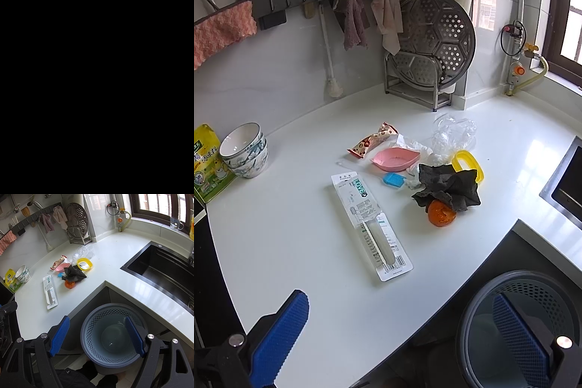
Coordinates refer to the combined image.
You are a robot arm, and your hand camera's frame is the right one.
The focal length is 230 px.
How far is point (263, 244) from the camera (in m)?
0.367
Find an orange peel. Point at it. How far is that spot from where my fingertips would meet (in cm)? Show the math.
Where the fingertips would meet: at (400, 287), depth ≈ 13.1 cm
Orange peel: at (440, 213), depth ≈ 36.1 cm
Ahead = object depth − fingertip depth = 36.1 − 13.1 = 23.0 cm
Right of the fingertips ≈ 6.4 cm
Down from the fingertips ≈ -5.8 cm
Distance = √(ahead² + right² + down²) = √(23.0² + 6.4² + (-5.8)²) = 24.6 cm
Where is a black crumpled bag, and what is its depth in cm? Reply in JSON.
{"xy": [448, 189], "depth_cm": 35.9}
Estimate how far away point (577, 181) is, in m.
0.621
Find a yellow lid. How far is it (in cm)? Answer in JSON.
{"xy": [471, 163], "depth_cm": 43.7}
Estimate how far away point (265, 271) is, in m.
0.337
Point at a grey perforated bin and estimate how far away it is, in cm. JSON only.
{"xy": [483, 346], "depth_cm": 51.3}
